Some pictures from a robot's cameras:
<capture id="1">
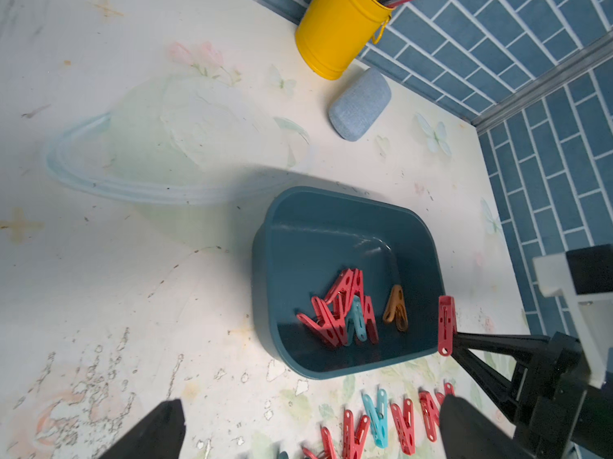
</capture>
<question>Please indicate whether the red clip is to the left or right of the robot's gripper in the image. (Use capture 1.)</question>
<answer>Right</answer>
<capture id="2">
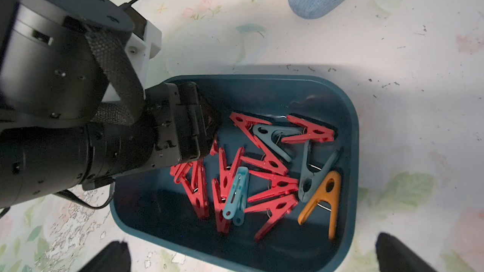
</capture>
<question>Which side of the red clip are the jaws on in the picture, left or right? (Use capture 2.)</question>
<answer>Left</answer>
